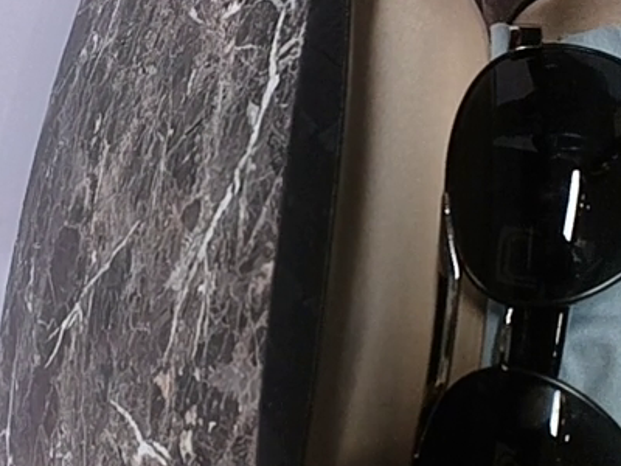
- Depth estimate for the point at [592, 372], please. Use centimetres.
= 10.2
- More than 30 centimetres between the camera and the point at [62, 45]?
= Yes
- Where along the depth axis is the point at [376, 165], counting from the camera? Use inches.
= 3.9
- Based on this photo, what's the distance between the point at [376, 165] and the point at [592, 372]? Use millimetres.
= 65
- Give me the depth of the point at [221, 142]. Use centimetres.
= 25.2
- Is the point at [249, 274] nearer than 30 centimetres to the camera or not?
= Yes
